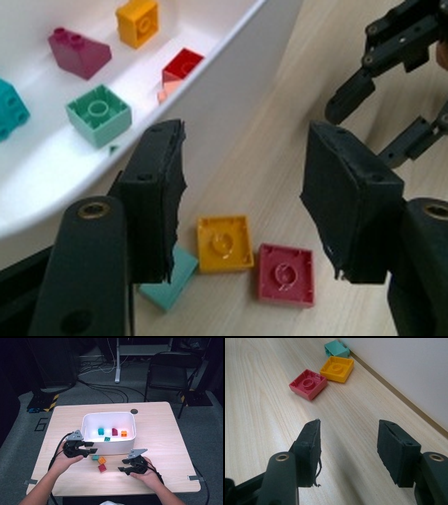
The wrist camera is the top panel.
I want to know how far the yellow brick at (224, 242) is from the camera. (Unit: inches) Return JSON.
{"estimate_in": 8.9}

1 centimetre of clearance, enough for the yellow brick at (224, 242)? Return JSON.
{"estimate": false}

